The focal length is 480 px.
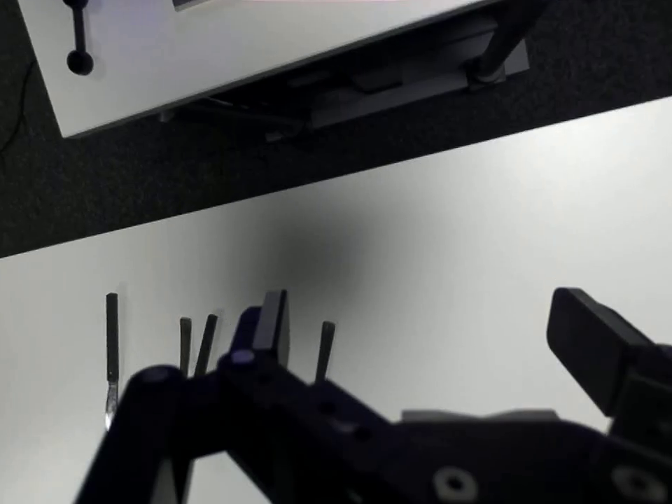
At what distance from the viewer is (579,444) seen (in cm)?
8.6

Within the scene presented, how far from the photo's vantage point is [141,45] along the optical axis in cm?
49.5

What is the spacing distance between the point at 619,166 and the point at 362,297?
0.265 metres

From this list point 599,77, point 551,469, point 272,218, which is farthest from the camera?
point 599,77

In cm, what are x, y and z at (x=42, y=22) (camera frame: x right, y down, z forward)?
(-32.0, -25.0, 51.4)

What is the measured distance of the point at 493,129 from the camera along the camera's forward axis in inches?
46.20

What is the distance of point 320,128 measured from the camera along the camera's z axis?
124.2cm

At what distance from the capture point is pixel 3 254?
1572mm

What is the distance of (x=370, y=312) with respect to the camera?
50.2 centimetres

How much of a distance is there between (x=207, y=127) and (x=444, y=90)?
0.651 meters

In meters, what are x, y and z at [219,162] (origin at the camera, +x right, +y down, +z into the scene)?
(-0.330, -0.253, 1.348)

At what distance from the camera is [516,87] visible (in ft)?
3.762

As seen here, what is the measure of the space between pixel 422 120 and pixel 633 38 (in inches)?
19.01

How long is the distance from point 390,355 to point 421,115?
84.7 centimetres

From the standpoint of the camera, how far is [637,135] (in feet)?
1.393

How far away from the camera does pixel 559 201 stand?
447 millimetres

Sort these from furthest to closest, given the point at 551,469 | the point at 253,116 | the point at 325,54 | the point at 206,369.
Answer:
the point at 253,116 → the point at 206,369 → the point at 325,54 → the point at 551,469

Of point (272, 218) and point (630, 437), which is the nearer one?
point (630, 437)

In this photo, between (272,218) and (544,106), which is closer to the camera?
(272,218)

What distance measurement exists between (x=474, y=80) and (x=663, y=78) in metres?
0.408

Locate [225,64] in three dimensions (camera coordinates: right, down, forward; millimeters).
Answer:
(-112, -189, 481)

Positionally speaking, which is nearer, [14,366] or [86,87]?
[86,87]

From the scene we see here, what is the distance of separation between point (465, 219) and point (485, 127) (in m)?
0.796
